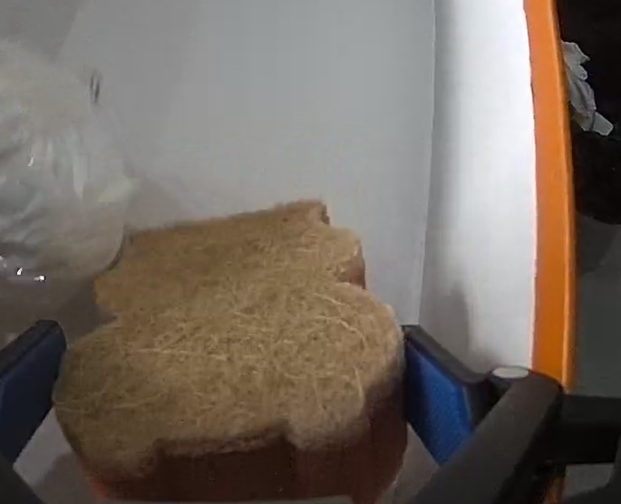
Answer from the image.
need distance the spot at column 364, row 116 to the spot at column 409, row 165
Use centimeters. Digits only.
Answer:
2.8
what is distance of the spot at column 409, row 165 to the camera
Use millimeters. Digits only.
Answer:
271
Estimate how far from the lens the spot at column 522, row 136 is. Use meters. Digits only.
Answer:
0.173
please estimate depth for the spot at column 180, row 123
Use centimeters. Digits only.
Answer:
26.3
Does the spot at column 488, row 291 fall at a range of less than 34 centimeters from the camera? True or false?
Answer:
True.
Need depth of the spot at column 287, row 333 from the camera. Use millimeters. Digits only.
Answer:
127
